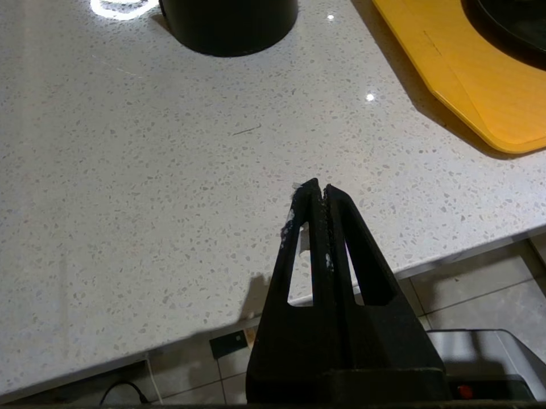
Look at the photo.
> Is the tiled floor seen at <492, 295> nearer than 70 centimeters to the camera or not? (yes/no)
No
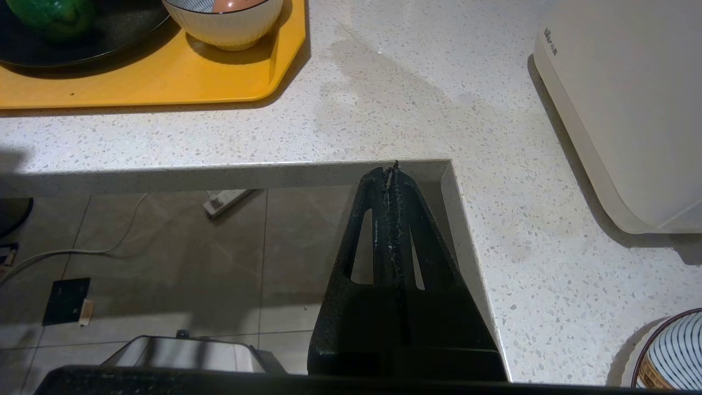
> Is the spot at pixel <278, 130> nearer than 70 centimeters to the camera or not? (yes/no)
Yes
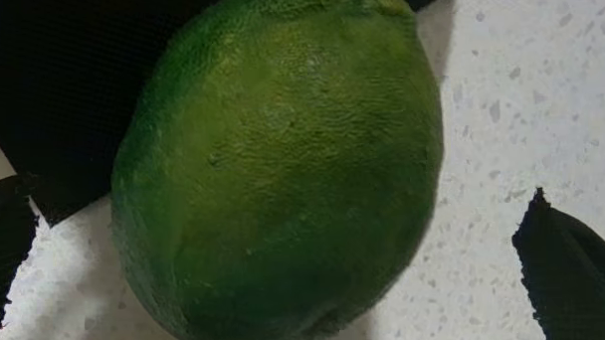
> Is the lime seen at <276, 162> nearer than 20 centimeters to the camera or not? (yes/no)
Yes
